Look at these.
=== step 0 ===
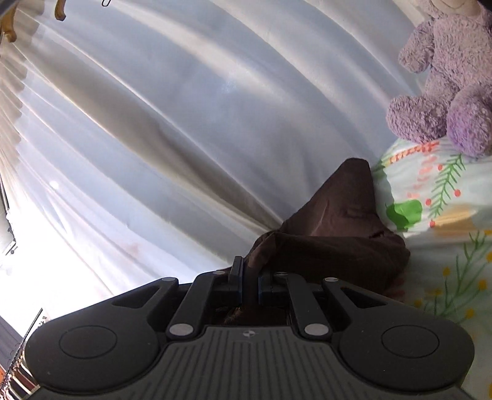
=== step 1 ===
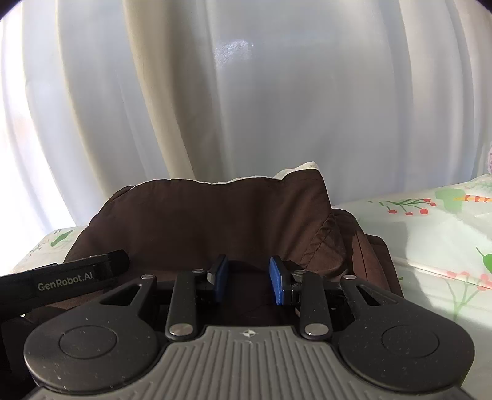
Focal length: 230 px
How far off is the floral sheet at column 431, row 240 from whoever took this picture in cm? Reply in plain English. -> Close to 22.9 centimeters.
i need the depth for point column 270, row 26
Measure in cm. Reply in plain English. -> It's 28.3 centimeters away.
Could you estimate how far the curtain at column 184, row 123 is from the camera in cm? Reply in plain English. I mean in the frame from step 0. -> 60.3 centimeters from the camera.
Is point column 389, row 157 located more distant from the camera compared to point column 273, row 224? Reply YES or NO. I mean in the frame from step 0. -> NO.
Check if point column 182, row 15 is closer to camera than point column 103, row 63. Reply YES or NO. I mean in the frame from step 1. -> YES.
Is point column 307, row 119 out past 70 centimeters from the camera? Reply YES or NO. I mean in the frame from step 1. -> NO.
